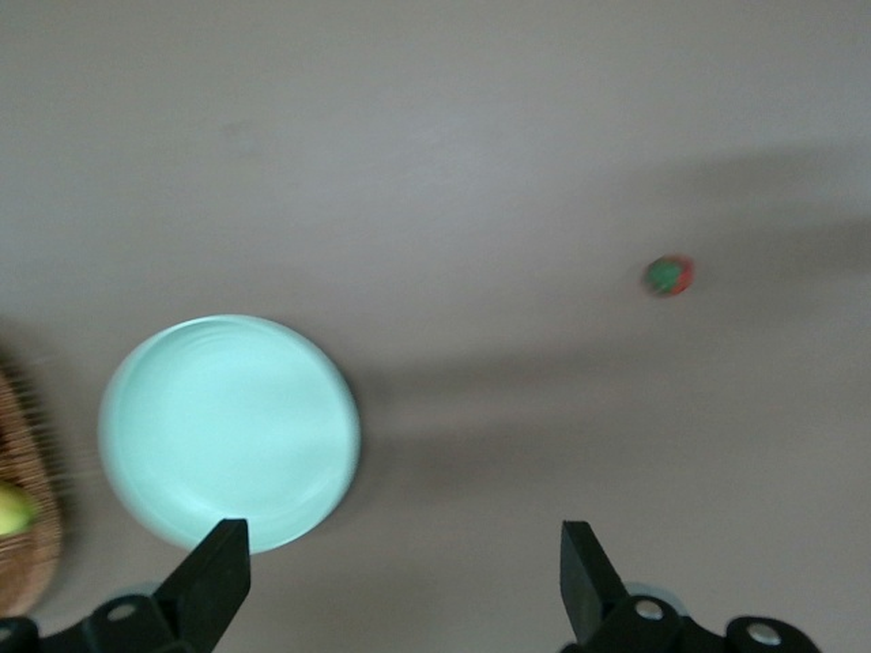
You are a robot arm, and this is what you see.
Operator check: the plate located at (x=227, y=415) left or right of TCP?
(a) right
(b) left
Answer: (b)
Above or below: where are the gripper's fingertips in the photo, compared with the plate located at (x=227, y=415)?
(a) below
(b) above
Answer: (a)
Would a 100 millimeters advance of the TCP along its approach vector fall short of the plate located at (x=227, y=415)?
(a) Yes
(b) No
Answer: (a)
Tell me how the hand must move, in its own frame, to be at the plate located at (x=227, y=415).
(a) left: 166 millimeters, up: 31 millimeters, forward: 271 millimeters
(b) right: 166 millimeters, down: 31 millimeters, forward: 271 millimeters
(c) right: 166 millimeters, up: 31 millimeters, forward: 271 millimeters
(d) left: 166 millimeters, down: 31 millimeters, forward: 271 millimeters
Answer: (d)
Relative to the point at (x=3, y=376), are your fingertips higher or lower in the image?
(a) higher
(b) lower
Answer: (b)
